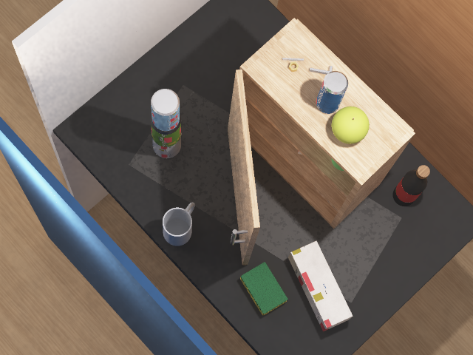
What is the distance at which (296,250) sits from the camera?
264.7 centimetres

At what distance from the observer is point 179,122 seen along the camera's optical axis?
8.403 feet

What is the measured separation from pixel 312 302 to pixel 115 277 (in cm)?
49.2

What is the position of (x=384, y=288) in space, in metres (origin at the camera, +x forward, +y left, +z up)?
(2.703, -0.378, -0.282)

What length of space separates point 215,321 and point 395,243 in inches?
41.12

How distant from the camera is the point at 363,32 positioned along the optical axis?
10.255 ft

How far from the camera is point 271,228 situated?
272.9cm

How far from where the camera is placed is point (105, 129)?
9.113ft

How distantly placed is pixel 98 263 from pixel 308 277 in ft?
1.770

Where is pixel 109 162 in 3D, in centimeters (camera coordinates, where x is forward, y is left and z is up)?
(275.4, 33.1, 3.9)

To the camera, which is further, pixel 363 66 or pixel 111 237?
pixel 111 237

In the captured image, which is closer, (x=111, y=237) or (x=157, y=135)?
(x=157, y=135)

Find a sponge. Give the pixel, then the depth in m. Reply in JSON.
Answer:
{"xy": [264, 288], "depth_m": 2.654}

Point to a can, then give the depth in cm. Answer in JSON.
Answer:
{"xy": [165, 109], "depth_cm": 243.9}

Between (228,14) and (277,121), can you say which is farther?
(228,14)

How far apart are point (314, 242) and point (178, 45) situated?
0.656 meters

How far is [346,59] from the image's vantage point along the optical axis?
3.367 m

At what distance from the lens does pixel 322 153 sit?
97.79 inches

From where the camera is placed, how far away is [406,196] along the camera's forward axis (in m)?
2.675
